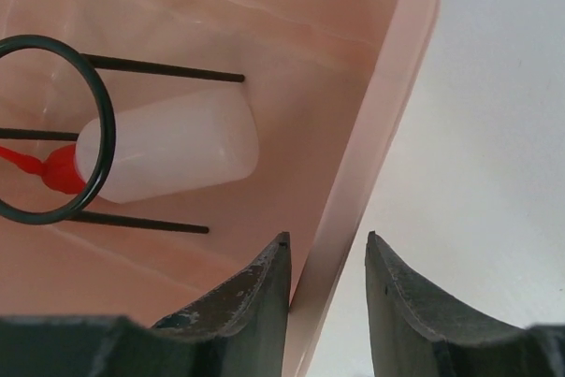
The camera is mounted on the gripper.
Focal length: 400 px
1. In the left-right direction, how far is the bottle at (187, 136) from the fingers?
8.3 cm left
2. From the fingertips, how far forward (along the gripper axis) is the bottle at (187, 136)?
9.3 cm
